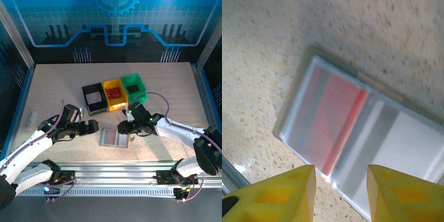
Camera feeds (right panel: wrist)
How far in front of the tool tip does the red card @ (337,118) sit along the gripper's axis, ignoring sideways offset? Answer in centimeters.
7.8cm
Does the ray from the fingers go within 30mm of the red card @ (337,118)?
Yes
